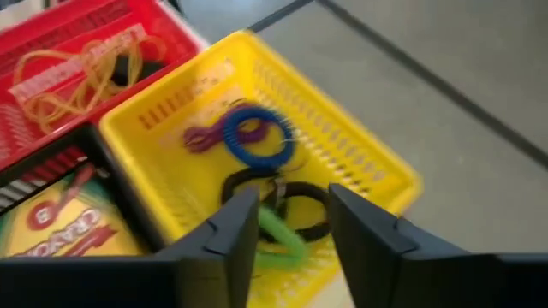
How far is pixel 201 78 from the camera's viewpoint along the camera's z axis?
0.188m

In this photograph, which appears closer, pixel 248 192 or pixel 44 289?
pixel 44 289

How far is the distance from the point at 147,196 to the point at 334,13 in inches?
48.31

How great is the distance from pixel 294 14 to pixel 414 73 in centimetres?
54.2

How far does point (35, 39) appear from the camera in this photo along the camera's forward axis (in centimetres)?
21.7

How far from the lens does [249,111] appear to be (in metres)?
0.203

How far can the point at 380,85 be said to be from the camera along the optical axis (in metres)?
0.993

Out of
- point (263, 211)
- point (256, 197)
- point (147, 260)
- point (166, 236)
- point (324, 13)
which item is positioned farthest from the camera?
point (324, 13)

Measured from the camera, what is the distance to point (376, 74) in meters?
1.015

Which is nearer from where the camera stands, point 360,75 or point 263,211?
point 263,211

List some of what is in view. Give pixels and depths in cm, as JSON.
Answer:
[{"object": "red plastic basket", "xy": [77, 51], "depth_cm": 23.6}, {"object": "yellow plastic basket", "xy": [360, 162], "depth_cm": 16.6}, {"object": "yellow-and-green crayon box", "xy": [59, 227], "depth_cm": 15.8}, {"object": "black basket", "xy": [86, 140], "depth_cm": 16.9}]

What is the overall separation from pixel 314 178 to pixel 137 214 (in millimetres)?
114

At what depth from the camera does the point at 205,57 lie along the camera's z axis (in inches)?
7.13

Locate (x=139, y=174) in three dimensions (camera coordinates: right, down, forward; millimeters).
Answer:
(-72, 12, 149)

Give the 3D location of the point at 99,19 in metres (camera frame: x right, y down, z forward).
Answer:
(-0.143, -0.110, 0.228)

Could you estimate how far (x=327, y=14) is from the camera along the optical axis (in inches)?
45.57

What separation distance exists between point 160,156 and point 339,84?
0.898 meters

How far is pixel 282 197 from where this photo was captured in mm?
185
